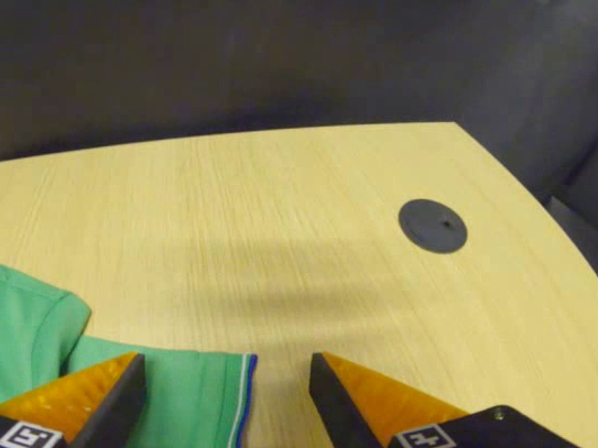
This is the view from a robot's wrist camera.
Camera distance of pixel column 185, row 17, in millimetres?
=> 204
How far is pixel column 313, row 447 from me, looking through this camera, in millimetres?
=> 144
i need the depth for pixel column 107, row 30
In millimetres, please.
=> 191
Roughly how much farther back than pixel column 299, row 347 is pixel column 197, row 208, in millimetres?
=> 55
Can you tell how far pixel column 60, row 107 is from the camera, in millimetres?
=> 226
